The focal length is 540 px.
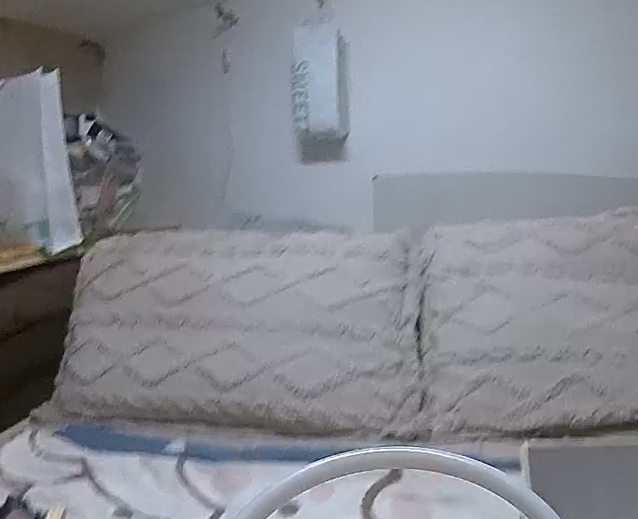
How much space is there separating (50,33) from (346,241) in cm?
114.2

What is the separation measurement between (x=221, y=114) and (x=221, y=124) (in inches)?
1.10

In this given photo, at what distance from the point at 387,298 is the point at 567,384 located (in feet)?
1.060

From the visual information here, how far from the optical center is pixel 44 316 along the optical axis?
0.926m

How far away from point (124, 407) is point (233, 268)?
0.301 meters

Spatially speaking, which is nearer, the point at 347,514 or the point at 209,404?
the point at 347,514

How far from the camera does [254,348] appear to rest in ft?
2.811

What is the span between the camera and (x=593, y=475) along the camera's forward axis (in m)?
0.376

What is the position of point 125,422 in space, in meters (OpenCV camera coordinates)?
(-0.331, 0.253, 0.841)

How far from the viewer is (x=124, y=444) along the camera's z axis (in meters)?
0.713

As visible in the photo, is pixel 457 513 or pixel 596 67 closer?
pixel 457 513

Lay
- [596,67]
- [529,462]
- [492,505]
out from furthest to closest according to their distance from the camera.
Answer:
1. [596,67]
2. [492,505]
3. [529,462]

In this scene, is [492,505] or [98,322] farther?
[98,322]

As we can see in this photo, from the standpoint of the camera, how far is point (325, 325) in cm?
86.2

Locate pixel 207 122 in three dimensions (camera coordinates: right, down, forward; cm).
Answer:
(-31.7, -39.7, 148.5)

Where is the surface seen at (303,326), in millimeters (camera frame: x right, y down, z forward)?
(-25, 107, 866)

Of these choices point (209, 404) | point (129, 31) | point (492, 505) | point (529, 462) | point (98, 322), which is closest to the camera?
point (529, 462)

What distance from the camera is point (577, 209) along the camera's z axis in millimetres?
1198

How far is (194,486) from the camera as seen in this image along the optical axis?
1.948 ft

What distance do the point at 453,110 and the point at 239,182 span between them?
58.6cm

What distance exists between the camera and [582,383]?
2.318 feet

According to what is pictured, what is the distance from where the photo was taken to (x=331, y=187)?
4.540 ft

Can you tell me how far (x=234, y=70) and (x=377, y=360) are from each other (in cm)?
98.6
